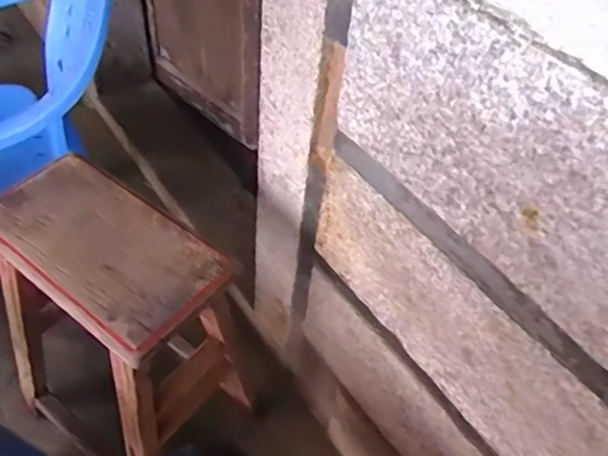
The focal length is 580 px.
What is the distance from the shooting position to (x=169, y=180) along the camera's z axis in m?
1.485

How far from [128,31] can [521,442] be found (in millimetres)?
1384

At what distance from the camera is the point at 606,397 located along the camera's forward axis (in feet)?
1.570

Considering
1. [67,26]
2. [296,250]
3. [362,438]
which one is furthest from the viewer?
[67,26]

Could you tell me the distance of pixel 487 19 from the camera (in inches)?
16.73

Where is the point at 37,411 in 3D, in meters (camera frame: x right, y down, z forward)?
(-0.491, 0.339, 1.028)

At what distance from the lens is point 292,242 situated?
0.863 metres

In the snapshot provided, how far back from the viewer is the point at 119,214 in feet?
2.357

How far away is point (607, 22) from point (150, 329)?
492 mm

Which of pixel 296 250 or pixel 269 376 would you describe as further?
pixel 269 376

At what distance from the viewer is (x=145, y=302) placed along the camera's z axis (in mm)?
647

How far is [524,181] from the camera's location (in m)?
0.459

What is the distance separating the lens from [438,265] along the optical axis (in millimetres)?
588

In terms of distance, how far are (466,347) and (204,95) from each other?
3.782 ft

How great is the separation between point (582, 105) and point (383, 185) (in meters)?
0.242

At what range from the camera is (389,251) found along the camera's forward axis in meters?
0.653

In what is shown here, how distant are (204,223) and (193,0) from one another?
1.894 ft

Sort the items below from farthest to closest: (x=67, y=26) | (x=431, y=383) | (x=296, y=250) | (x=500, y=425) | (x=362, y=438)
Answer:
(x=67, y=26) → (x=362, y=438) → (x=296, y=250) → (x=431, y=383) → (x=500, y=425)

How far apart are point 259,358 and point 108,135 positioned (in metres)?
0.873

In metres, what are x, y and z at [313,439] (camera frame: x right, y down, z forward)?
(0.017, 0.409, 1.125)

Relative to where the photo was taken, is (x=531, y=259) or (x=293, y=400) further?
(x=293, y=400)

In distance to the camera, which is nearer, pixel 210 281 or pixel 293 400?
pixel 210 281

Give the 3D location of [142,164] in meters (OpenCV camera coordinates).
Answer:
(-0.423, -0.166, 1.495)
